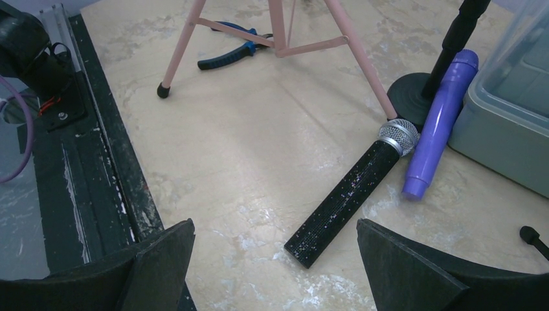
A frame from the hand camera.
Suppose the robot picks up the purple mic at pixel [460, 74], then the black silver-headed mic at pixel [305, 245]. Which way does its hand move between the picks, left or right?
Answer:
left
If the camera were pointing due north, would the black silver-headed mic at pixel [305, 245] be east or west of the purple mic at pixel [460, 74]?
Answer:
west
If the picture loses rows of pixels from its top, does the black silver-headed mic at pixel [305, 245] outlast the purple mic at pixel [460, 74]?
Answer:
yes
